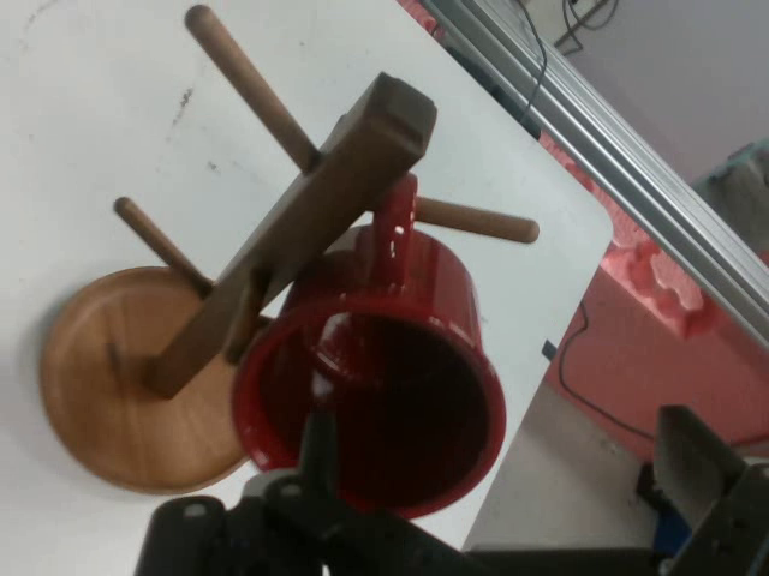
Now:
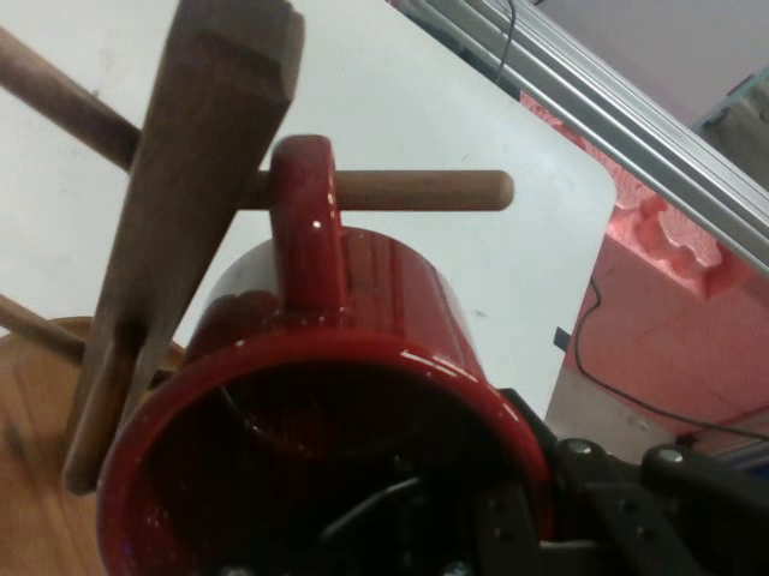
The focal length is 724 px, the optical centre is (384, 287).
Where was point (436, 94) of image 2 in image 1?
[469, 126]
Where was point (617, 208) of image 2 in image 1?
[613, 245]
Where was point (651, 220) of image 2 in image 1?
[644, 261]
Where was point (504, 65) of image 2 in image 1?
[530, 106]
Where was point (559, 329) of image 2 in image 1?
[547, 341]
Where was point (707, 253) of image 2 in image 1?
[690, 298]
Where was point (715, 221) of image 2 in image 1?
[700, 269]
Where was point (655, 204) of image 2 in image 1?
[649, 248]
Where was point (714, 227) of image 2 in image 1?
[701, 277]
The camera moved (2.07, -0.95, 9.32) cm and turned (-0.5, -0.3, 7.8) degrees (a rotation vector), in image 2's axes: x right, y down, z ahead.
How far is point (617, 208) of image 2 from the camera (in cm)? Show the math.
Same point in image 1: (613, 245)
Lens distortion: small
With the camera's turn undone = (613, 245) rotated by (0.5, 0.3, -7.8) degrees = (609, 208)
Disparity in x = 609 - 617 = -8 px, too small to triangulate
Estimated depth: about 102.7 cm
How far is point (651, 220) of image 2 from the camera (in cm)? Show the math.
Same point in image 1: (644, 261)
Lens distortion: small
With the camera's turn undone = (644, 261) rotated by (0.5, 0.3, -7.8) degrees = (642, 219)
Disparity in x = 642 - 651 = -9 px, too small to triangulate
Estimated depth: about 104.3 cm
